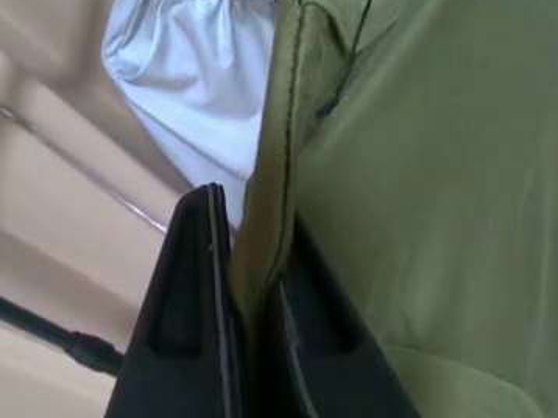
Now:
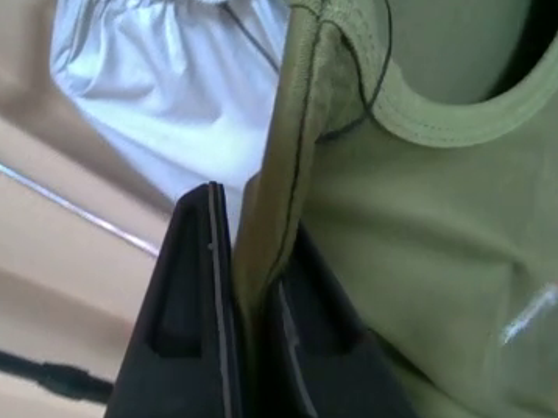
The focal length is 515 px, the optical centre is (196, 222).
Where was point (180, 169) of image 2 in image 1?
[213, 162]
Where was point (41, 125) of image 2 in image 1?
[86, 104]
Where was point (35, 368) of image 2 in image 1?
[65, 337]
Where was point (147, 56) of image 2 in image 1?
[196, 48]
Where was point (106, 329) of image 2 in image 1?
[121, 316]
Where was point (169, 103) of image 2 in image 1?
[210, 96]
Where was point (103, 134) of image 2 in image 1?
[143, 121]
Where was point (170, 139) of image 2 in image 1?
[206, 132]
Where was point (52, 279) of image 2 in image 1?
[76, 260]
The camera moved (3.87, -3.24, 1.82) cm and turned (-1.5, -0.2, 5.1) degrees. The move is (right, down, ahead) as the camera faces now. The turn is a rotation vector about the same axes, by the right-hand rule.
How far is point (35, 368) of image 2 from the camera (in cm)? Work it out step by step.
In image 1: (65, 337)
Lens distortion: small
With the camera's turn undone = (65, 337) rotated by (1.5, 0.2, -5.1) degrees = (78, 334)
Parallax in x = 78 - 35 = 43 px
Pixels from centre = 78 - 196 = -118 px
Depth = (focal length * move right - pixels from centre * move ahead) / parallax = (515 * 3.87 - (-118) * 1.82) / 43 = (1993.05 - (-214.76)) / 43 = 2207.81 / 43 = 51.3 cm
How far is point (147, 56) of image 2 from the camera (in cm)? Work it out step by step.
In image 1: (196, 48)
Lens distortion: small
With the camera's turn undone = (196, 48) rotated by (1.5, 0.2, -5.1) degrees = (182, 33)
Parallax in x = 182 - 147 = 35 px
Pixels from centre = 182 - 196 = -14 px
Depth = (focal length * move right - pixels from centre * move ahead) / parallax = (515 * 3.87 - (-14) * 1.82) / 35 = (1993.05 - (-25.48)) / 35 = 2018.53 / 35 = 57.7 cm
